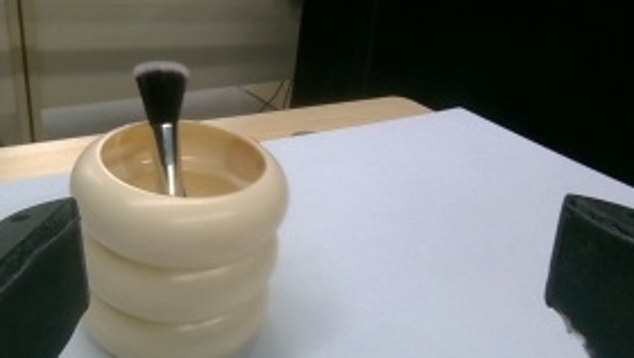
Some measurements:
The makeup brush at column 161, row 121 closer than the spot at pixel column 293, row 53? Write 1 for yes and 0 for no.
1
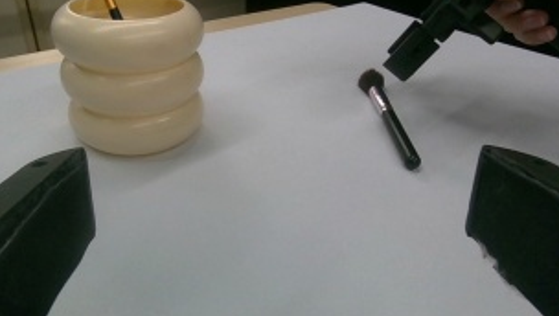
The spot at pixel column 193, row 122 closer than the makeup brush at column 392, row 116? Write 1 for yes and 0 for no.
1
